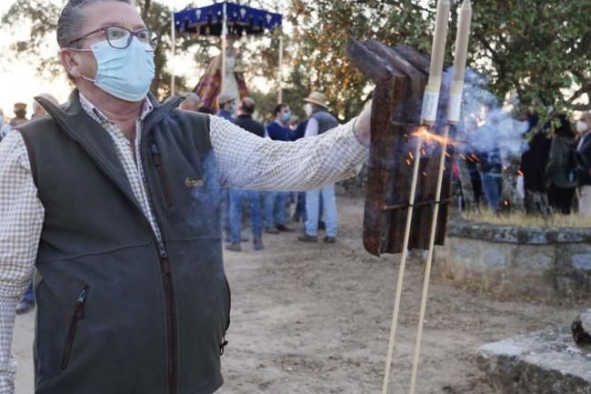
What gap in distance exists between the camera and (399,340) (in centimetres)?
629

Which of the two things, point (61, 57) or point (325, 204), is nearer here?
point (61, 57)

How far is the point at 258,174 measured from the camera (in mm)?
2246

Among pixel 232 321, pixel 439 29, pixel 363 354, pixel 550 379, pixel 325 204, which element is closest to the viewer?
pixel 439 29

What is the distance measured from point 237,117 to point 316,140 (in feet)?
29.4

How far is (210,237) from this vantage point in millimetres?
2074

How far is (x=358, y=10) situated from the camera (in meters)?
9.48

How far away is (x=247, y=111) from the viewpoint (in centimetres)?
1108

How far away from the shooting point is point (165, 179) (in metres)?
2.01

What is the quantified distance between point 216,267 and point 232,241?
361 inches

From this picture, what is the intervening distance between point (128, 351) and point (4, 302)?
38cm

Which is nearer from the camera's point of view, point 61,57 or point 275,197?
point 61,57

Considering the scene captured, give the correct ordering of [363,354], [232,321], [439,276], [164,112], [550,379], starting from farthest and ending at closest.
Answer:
[439,276]
[232,321]
[363,354]
[550,379]
[164,112]

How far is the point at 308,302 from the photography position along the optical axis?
785 cm

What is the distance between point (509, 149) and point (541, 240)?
105 inches

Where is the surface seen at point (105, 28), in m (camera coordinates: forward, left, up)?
(2.16, 0.57, 0.50)

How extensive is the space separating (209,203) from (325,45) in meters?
7.91

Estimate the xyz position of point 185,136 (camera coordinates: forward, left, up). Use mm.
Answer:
(2157, 324, 178)

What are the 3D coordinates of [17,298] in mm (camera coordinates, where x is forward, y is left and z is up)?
(2041, 773, -283)

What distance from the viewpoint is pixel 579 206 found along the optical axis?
35.2 feet

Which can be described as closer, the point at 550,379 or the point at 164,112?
the point at 164,112

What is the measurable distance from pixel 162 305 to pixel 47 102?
2.08ft

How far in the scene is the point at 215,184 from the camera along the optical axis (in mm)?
2222
